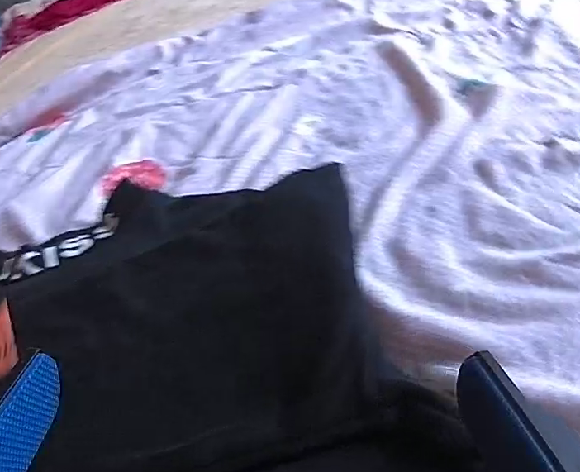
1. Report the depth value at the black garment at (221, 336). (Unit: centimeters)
Roughly 22.7 cm
